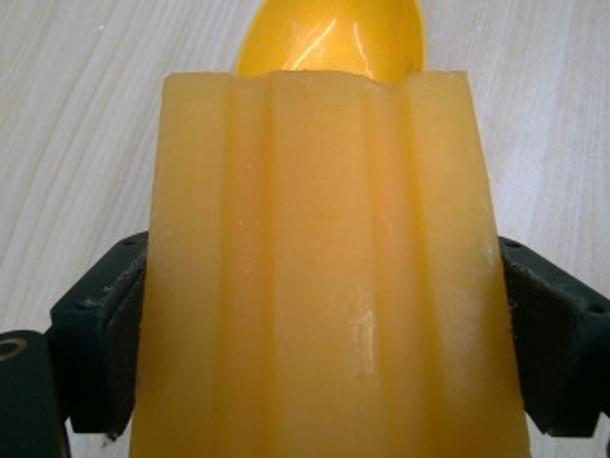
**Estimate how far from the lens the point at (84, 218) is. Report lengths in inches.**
8.6

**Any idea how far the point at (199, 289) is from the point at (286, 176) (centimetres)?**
2.7

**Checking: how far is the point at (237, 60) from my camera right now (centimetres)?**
23.7

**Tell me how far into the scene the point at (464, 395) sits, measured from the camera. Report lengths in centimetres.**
7.4

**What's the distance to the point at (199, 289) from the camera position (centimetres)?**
7.6

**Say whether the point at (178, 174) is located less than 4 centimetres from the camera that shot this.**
No.

